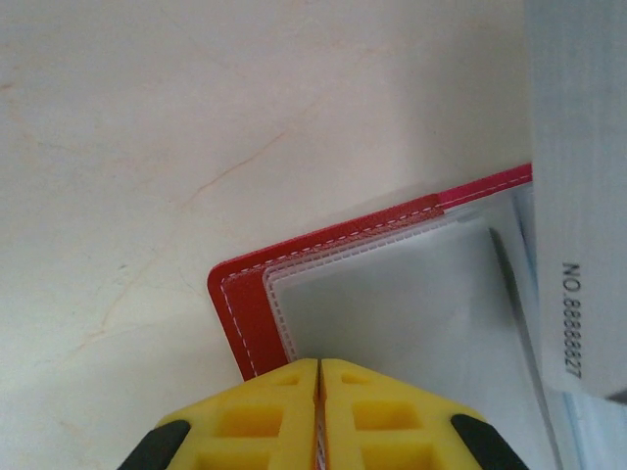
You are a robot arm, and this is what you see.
Prompt: From this vantage point, how far off is the spot at pixel (105, 176) (centimetres)? Roughly is fine. Don't use digits.
Response: Nine centimetres

Prompt: Could you work out the distance between the grey labelled block near (578, 196) and the spot at pixel (105, 176) (centimetres)? Roughly is fine. Don't use digits.
Response: Nine centimetres

Prompt: The spot at pixel (6, 121) and the grey labelled block near (578, 196): which one is nearer to the camera?
Response: The grey labelled block near (578, 196)

Prompt: For this image, determine the depth of the spot at pixel (43, 220). I need it in centimetres. Roughly is fine. Don't use digits.
Response: Nine centimetres

Prompt: What's the distance from my viewpoint to the spot at pixel (579, 87) (centimetres)? Roughly is fine. Don't use digits.
Response: Six centimetres

Prompt: Tell me the distance between the spot at pixel (579, 87) and the spot at pixel (43, 220). I need it in centimetres. Roughly is fine. Don't use digits.
Response: Eleven centimetres

Prompt: Could you estimate how far the spot at pixel (357, 213) is from the camera (centimetres)? Roughly is fine. Don't use digits.
Response: Nine centimetres

Prompt: How far does the spot at pixel (361, 288) lie from the point of view of this shot (centimetres)? Roughly is fine. Don't use digits.
Response: Nine centimetres

